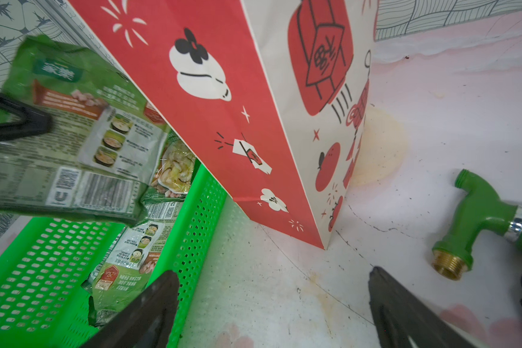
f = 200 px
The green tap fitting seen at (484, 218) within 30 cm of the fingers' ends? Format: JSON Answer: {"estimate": true}
